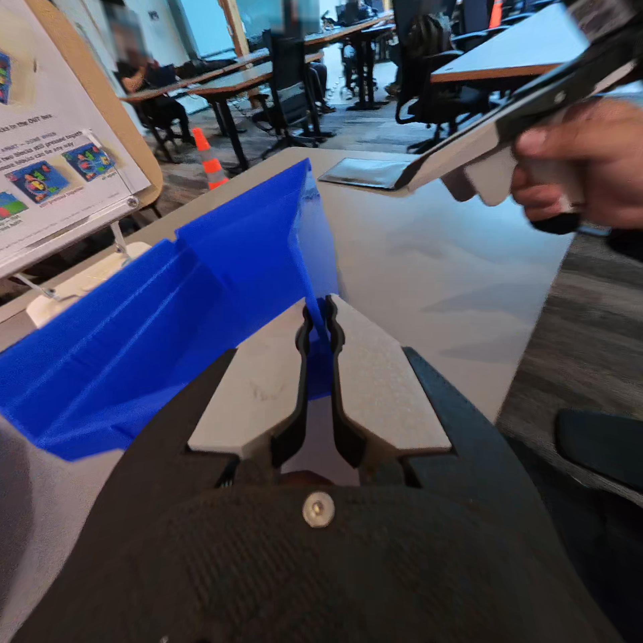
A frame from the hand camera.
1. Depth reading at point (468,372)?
262 mm
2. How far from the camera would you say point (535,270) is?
333 mm
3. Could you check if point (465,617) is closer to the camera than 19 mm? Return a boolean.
False
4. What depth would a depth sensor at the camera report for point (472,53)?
1464 mm
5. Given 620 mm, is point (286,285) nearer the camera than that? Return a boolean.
True
